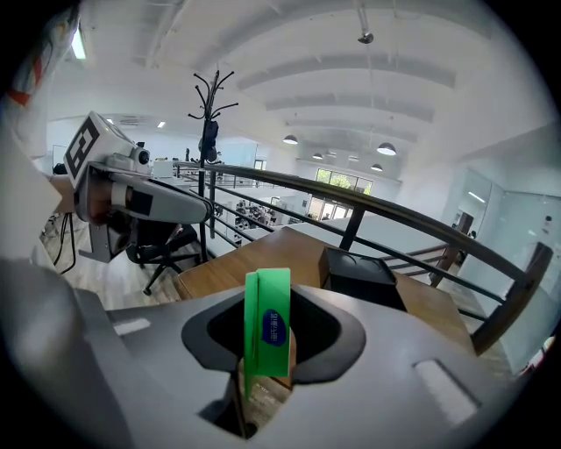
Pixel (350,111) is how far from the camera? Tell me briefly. Roughly 119.3in from the viewpoint.
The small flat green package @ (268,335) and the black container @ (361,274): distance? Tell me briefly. roughly 15.4in
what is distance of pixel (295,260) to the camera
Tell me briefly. 19.3in, roughly.
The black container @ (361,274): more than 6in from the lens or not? yes
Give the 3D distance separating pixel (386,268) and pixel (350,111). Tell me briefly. Looks like 185.5in.
